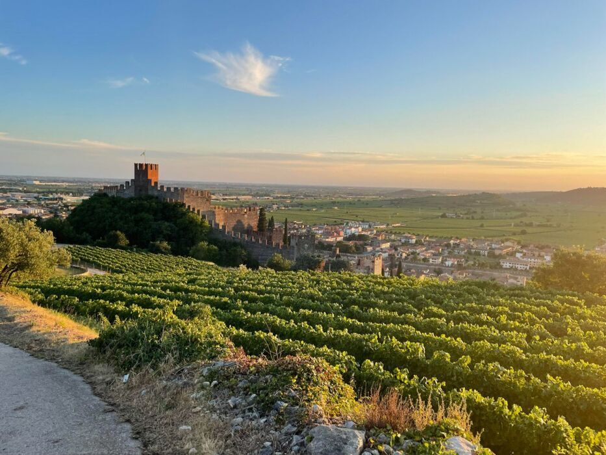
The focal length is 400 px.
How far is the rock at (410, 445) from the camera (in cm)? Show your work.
Edges: (403, 451), (418, 442)
Physical span ≈ 20.3 cm
Span in pixels = √((418 − 403)² + (451 − 442)²) = 17 px
Depth = focal length × physical span ÷ span in pixels = 400 × 20.3 ÷ 17 = 477.6 cm
